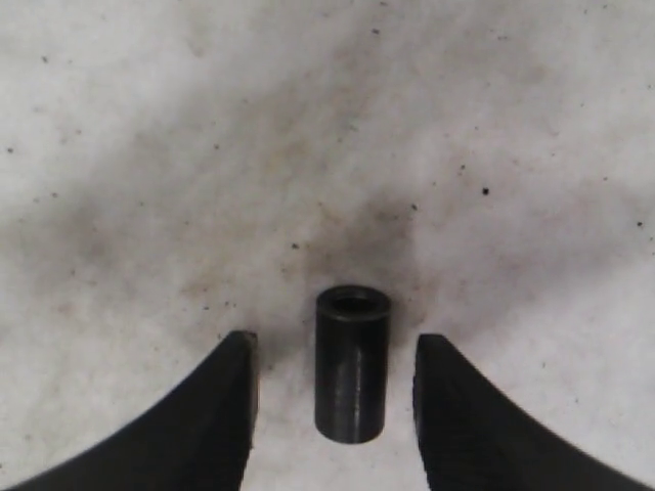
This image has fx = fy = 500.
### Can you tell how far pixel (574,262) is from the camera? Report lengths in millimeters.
129 millimeters

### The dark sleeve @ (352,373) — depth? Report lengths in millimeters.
115 millimeters

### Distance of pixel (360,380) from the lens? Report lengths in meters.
0.116 meters

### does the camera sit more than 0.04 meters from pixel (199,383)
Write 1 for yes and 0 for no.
1

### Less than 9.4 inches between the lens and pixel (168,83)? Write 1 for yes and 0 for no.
1

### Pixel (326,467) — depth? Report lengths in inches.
5.5 inches

